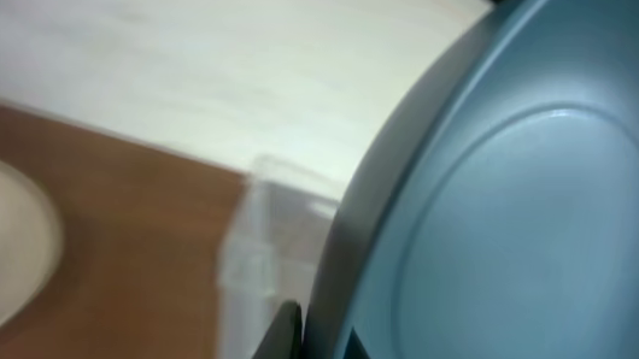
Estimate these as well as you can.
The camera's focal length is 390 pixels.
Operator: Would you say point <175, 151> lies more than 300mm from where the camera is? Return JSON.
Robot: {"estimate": true}
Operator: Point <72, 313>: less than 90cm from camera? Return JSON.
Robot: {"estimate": true}
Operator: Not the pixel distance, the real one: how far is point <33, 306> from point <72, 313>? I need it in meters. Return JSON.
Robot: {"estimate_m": 0.032}
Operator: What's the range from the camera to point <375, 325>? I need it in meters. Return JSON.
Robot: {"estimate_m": 0.100}
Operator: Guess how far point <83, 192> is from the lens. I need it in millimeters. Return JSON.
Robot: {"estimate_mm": 444}
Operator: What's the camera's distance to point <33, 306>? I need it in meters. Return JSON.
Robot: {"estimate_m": 0.334}
